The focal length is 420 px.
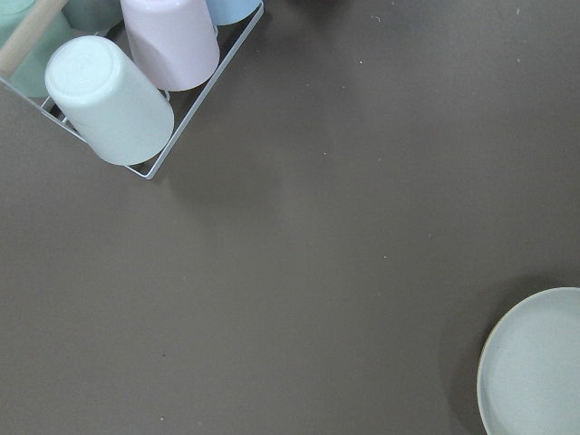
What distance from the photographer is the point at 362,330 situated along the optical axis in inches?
17.39

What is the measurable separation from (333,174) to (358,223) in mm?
59

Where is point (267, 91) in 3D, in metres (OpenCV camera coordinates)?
(-0.025, -0.139, 0.458)

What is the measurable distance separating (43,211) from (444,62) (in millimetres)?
461

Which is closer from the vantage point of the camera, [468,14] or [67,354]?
[67,354]

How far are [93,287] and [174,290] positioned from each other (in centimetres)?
8.1

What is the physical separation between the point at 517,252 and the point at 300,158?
257 mm

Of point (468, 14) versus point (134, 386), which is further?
point (468, 14)

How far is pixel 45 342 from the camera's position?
42.3 cm

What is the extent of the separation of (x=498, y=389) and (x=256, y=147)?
0.362 meters

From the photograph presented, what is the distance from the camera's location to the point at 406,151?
1.511 ft

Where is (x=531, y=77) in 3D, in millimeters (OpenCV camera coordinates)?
(273, -162, 476)

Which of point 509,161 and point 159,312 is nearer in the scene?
point 159,312

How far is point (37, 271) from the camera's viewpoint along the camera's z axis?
16.84 inches

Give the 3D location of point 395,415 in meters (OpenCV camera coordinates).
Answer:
(0.109, 0.203, 0.436)

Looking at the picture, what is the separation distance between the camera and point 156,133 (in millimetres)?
345

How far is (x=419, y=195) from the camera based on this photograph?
45.7 centimetres

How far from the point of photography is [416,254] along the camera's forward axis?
45.2 centimetres

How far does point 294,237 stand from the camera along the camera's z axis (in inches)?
17.55

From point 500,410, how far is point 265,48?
18.14 inches

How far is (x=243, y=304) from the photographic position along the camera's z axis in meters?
0.437
